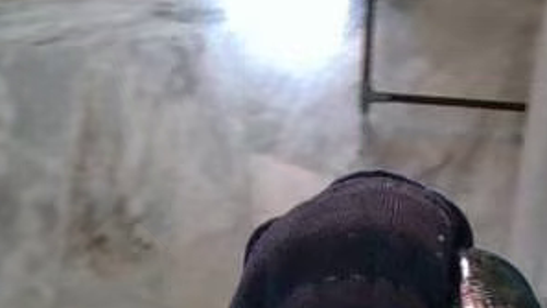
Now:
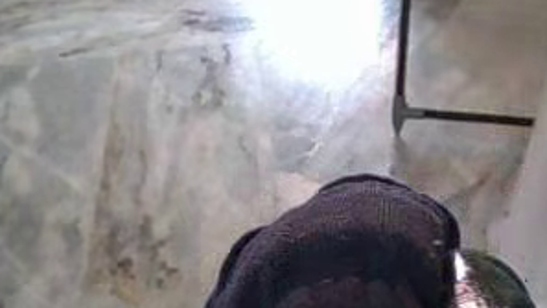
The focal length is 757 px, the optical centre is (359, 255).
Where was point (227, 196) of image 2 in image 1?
[200, 176]
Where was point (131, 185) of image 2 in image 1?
[106, 166]
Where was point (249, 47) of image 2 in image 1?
[221, 36]
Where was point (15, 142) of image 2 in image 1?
out of view
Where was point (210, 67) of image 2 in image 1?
[183, 55]
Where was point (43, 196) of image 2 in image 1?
[19, 177]
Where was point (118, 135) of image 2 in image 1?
[93, 120]
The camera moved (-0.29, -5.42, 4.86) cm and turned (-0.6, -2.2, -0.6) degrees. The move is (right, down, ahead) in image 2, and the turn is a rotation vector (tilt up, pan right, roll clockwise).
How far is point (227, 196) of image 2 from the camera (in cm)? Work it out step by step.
Match in image 1: (200, 176)
Lens distortion: small
With the camera's turn undone = (200, 176) rotated by (0.6, 2.2, 0.6) degrees = (231, 167)
Shift in y = 167 - 196 = -29 px
Pixels from centre = 167 - 255 = -88 px
Depth = (focal length * move down - pixels from centre * move ahead) / shift = (757 * (-5.42) - (-88) * 4.86) / (-29) = (-4102.94 - (-427.68)) / (-29) = -3675.26 / (-29) = 126.7 cm
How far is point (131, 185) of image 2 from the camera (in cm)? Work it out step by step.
Match in image 1: (106, 166)
Lens distortion: small
With the camera's turn undone = (106, 166) rotated by (0.6, 2.2, 0.6) degrees = (139, 157)
Shift in y = 157 - 185 = -28 px
Pixels from centre = 157 - 255 = -98 px
Depth = (focal length * move down - pixels from centre * move ahead) / shift = (757 * (-5.42) - (-98) * 4.86) / (-28) = (-4102.94 - (-476.28)) / (-28) = -3626.66 / (-28) = 129.5 cm
